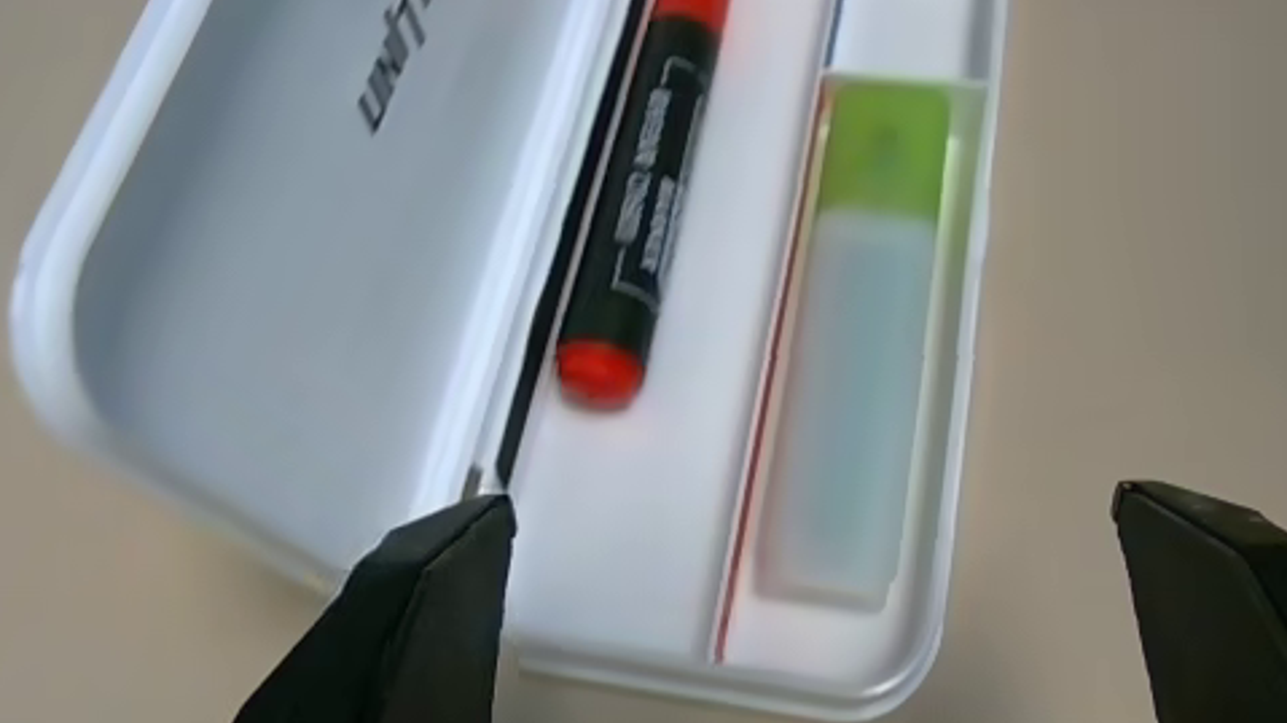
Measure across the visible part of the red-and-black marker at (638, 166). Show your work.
True size: about 1.5 cm
Endpoints: (612, 160), (685, 177)
Size in the image = sqrt((685 - 612)^2 + (177 - 160)^2) = 75 px
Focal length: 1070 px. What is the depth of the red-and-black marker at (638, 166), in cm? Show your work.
Distance = focal length * true size / size in the image = 1070 * 1.5 / 75 = 21.4 cm
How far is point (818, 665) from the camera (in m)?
0.186
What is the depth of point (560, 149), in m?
0.225
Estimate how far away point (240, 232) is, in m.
0.147
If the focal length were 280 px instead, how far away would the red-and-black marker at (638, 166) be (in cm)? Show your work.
Distance = focal length * true size / size in the image = 280 * 1.5 / 75 = 5.6 cm
